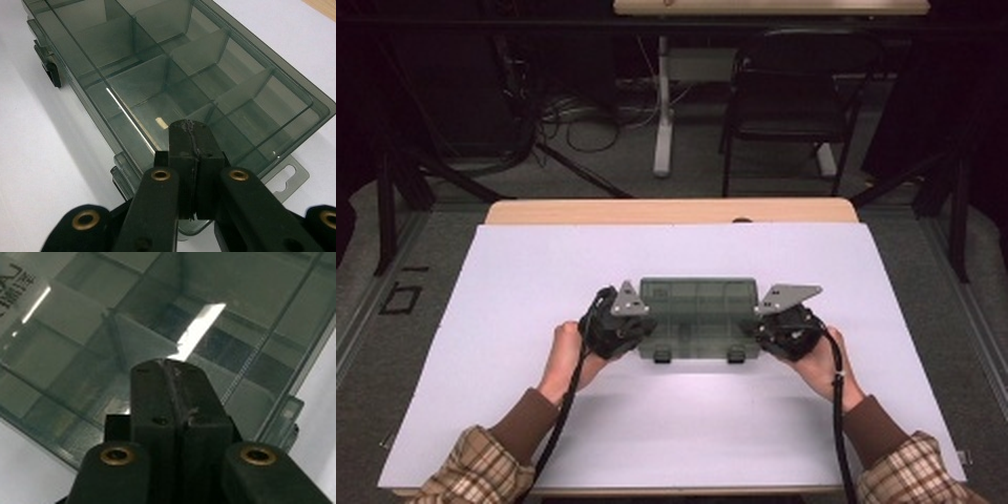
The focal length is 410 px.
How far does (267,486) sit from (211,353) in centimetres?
11.1

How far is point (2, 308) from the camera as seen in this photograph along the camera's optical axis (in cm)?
14.6

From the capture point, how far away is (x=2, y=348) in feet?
0.447

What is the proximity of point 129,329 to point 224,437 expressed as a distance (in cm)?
7.0

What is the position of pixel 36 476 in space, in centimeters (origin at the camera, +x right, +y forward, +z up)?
(-5.3, 15.8, -4.0)

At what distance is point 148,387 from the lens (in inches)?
3.91

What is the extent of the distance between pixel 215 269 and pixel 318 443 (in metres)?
0.080

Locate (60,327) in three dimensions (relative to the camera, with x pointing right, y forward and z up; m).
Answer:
(-0.038, 0.140, 0.018)

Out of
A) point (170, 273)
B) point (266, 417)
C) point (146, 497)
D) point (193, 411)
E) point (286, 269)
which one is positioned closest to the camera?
point (146, 497)

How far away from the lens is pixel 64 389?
0.440ft

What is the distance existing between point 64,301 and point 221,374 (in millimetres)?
65

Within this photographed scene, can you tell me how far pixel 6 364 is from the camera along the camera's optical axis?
0.435ft

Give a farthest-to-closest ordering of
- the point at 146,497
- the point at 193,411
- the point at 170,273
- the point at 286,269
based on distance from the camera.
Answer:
the point at 170,273
the point at 286,269
the point at 193,411
the point at 146,497

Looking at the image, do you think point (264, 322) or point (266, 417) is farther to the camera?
point (264, 322)

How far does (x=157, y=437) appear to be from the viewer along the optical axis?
0.083 metres

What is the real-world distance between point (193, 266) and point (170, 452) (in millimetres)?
111

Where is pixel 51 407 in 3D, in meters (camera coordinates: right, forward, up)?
(-0.038, 0.128, -0.010)

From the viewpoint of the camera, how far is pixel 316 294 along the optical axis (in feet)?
0.462

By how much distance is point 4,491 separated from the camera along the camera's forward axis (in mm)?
156

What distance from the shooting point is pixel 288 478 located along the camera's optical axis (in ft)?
0.230

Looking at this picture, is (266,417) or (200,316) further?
(200,316)

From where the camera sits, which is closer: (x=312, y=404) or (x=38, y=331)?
(x=38, y=331)

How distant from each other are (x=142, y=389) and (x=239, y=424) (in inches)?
1.40
